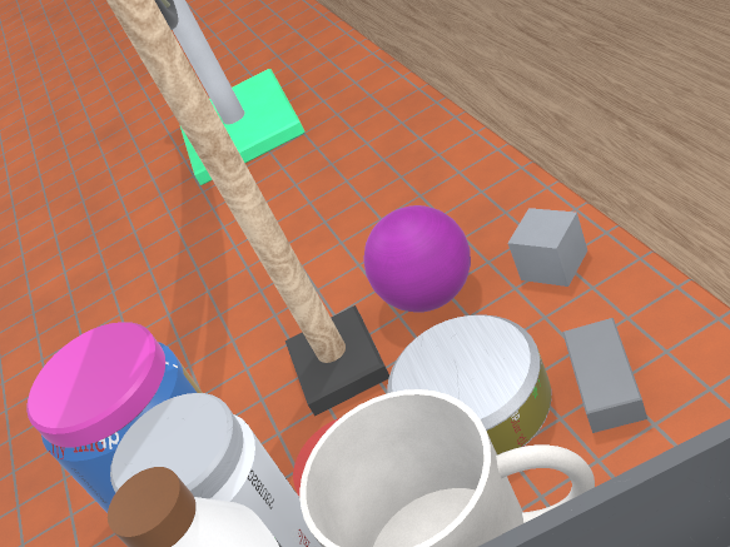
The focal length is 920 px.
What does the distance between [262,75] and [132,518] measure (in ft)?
2.045

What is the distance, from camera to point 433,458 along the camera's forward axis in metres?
0.460

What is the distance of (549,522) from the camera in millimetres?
361

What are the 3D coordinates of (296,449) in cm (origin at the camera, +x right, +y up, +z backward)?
(-4.1, -10.4, -54.0)

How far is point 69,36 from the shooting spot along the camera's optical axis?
4.045 ft

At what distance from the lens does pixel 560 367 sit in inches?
20.22

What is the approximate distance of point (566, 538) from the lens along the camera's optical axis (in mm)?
365

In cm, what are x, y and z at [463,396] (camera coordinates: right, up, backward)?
(5.1, -6.4, -47.7)

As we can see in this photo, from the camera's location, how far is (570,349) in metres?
0.497

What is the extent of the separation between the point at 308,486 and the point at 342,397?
14.0cm

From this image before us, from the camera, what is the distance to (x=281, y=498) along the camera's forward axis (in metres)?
0.441

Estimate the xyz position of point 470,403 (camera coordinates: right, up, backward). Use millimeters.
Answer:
(54, -67, -472)

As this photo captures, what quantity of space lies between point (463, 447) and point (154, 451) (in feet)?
0.479

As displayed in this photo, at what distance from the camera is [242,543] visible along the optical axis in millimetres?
355

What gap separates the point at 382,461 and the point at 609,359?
5.17 inches

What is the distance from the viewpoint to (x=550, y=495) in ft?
1.500

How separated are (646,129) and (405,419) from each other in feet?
5.036

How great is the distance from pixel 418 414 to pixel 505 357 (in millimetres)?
73
